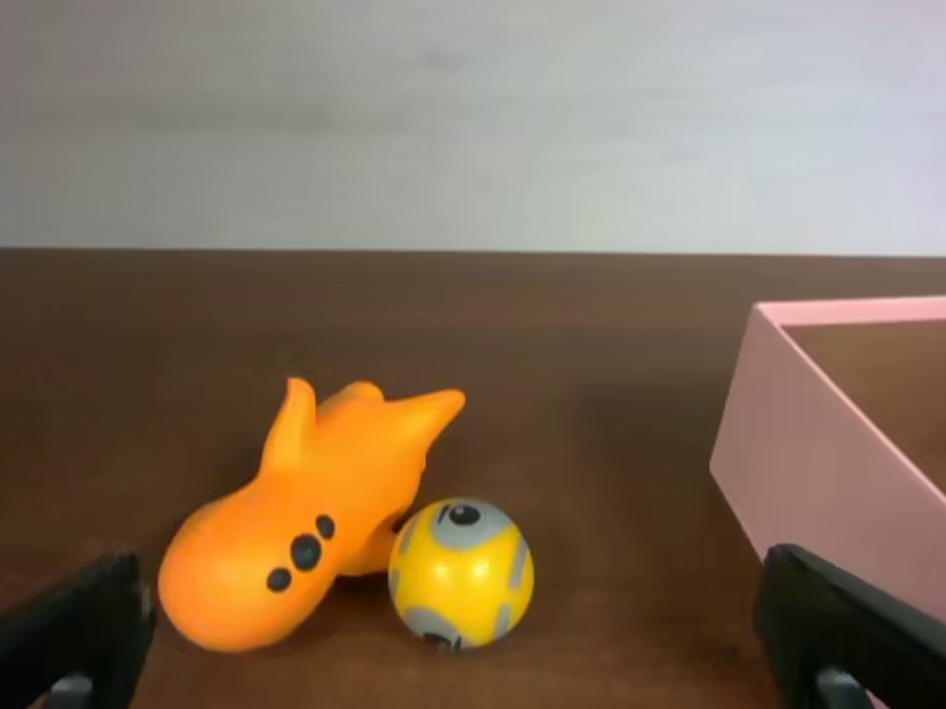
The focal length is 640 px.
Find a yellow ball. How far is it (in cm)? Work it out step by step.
Location: (460, 570)
Opposite edges: (461, 499), (461, 648)
Apparent span = 648 - 499 = 149 px
Actual span ≈ 5.6 cm
Depth = focal length · actual span / apparent span = 640 · 5.6 / 149 = 24.1 cm
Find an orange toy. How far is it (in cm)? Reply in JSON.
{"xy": [263, 550], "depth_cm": 23.8}
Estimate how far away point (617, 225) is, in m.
0.60
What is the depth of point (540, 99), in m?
0.55
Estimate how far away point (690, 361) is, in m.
0.45
